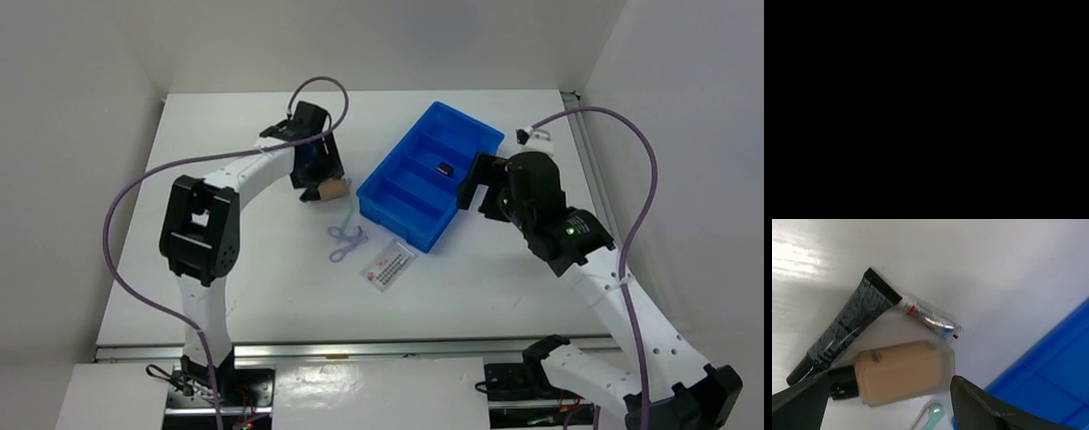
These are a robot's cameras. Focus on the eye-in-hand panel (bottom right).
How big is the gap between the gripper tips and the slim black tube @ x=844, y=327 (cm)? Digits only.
4.5
